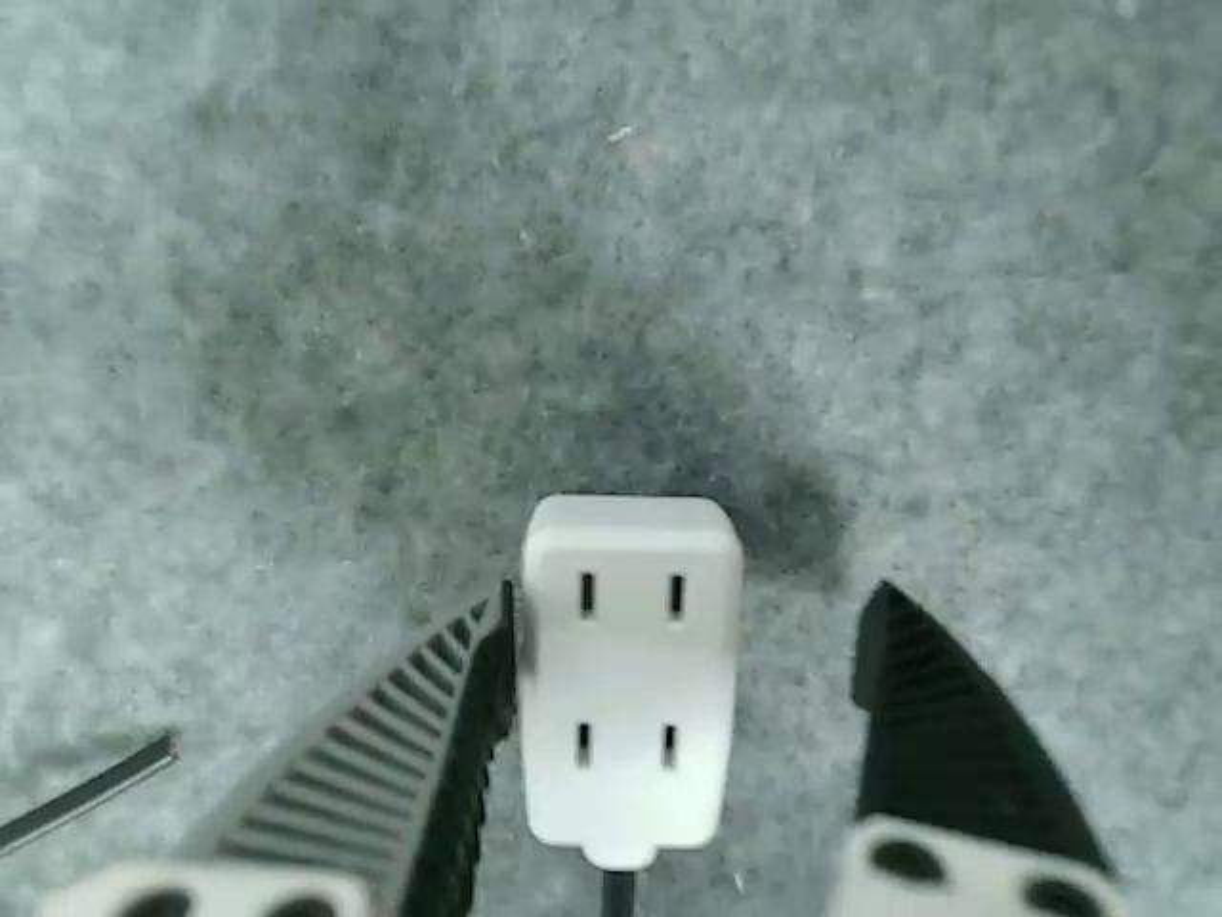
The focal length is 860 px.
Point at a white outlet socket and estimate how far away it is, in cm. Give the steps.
Pixel: (632, 667)
Opposite edges: (518, 703), (733, 709)
Apparent size = sqrt((733 - 518)**2 + (709 - 703)**2) = 215 px
Real size ~ 3.0 cm
Distance = focal length * real size / apparent size = 860 * 3.0 / 215 = 12.0 cm
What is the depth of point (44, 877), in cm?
16.0
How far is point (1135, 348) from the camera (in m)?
0.12
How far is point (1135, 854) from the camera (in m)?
0.14
